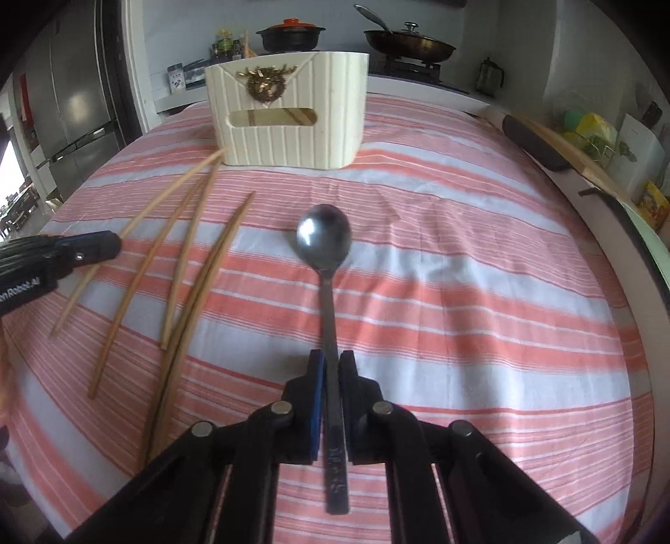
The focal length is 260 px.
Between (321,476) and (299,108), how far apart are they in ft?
0.869

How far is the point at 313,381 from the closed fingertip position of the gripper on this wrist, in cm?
4.1

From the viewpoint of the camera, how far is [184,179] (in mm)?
234

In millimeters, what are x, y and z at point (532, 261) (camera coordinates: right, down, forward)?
(174, -24, 170)

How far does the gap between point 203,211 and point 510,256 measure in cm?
26.2

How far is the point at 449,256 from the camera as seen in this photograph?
0.553 feet

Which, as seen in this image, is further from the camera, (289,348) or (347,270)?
(347,270)

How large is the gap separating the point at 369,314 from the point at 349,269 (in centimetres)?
3.5

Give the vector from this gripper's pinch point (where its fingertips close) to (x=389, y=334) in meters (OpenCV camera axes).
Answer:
(0.030, -0.012, 0.005)

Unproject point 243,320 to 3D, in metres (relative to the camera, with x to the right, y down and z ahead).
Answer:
(-0.049, 0.017, 0.138)

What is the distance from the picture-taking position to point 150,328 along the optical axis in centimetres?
12.9

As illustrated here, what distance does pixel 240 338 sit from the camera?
0.131 m

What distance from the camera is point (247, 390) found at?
0.375ft

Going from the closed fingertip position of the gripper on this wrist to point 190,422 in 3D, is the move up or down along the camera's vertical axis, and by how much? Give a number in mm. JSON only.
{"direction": "down", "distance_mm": 29}

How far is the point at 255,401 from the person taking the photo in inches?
4.37

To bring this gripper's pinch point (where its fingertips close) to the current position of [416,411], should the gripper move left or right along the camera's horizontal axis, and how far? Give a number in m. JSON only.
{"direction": "right", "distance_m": 0.040}

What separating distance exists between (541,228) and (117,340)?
0.387 metres

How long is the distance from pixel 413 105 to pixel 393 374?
603mm

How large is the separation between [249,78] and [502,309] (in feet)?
0.907

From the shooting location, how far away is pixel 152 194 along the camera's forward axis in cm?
22.4

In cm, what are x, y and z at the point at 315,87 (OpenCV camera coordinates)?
(-1.3, -17.2, 16.9)

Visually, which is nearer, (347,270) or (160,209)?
(347,270)

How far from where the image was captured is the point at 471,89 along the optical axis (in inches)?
27.22

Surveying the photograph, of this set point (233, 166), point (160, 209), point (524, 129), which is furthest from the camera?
point (524, 129)

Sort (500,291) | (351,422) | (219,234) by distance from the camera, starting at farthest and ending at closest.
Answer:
1. (219,234)
2. (500,291)
3. (351,422)

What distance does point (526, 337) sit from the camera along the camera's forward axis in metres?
0.129
